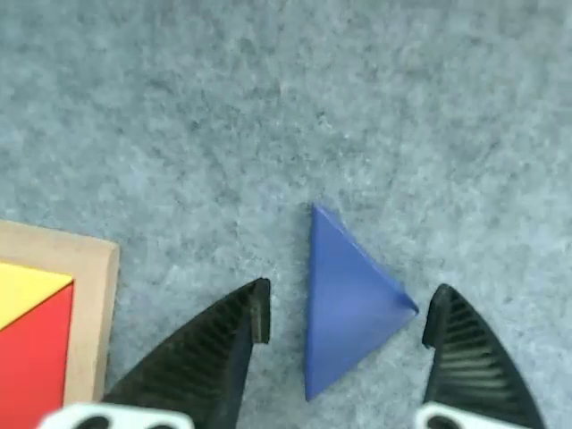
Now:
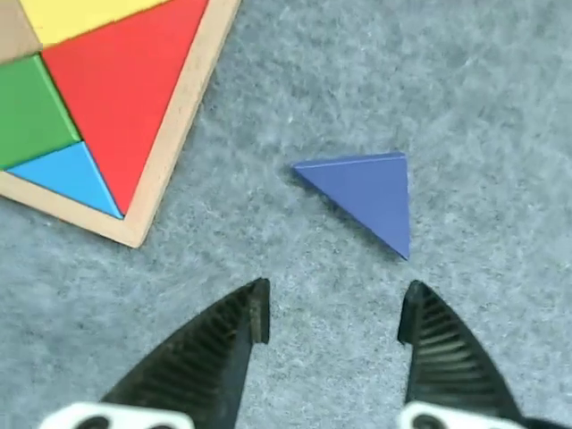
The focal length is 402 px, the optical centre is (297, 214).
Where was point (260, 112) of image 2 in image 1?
hidden
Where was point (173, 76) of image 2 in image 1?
[59, 377]
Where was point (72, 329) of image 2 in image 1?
out of view
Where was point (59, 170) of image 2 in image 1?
out of view
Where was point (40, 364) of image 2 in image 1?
out of view
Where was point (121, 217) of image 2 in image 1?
out of view
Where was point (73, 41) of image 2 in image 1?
out of view
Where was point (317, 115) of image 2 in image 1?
hidden
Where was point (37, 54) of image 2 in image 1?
out of view
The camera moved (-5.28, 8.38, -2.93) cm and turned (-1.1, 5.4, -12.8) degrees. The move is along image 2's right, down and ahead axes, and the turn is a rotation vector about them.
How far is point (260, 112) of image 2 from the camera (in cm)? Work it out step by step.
Same point in image 1: hidden, so can't triangulate
Estimated depth ≈ 16.8 cm
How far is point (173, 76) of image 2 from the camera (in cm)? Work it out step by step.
Same point in image 1: (59, 377)
Lens distortion: small
Corrected for the turn = (59, 377) rotated by (1.1, -5.4, 12.8) degrees = (-25, 314)
Parallax in y = 314 - 76 = 238 px
Pixels from centre = 314 - 214 = 100 px
Depth = (focal length × move down - pixels from centre × move ahead) / parallax = (402 × 8.38 - 100 × (-2.93)) / 238 = (3368.76 - (-293)) / 238 = 3661.76 / 238 = 15.4 cm
